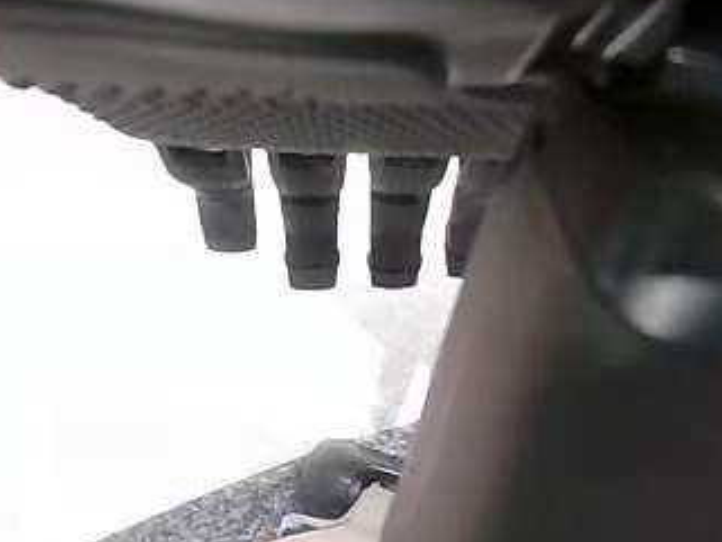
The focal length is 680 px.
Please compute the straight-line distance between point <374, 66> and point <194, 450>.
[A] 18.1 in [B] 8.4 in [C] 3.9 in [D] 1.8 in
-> A
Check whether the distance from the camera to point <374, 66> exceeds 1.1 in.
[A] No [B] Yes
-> B
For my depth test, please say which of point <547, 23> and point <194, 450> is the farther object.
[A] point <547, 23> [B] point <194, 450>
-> B
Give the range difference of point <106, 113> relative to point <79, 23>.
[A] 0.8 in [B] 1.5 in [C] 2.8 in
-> A
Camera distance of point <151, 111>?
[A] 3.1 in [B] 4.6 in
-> A
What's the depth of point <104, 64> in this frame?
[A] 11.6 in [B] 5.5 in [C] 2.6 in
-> C
